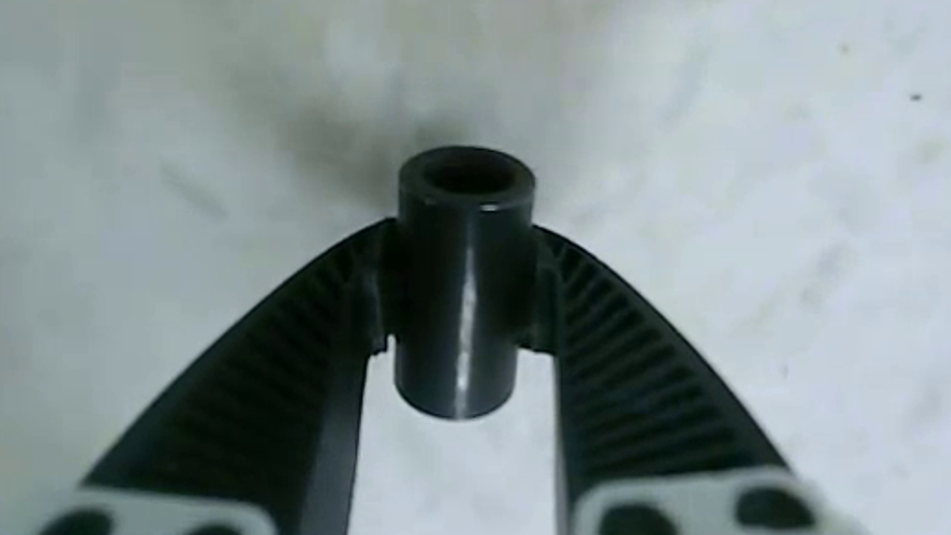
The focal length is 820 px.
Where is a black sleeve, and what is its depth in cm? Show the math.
Position in the image: (464, 262)
Endpoints: (456, 420), (469, 147)
Apparent size = sqrt((469 - 456)^2 + (420 - 147)^2) = 273 px
Actual size: about 4.1 cm
Distance = focal length * actual size / apparent size = 820 * 4.1 / 273 = 12.3 cm
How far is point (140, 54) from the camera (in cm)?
12.6
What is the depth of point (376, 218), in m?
0.138
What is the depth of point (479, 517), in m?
0.168
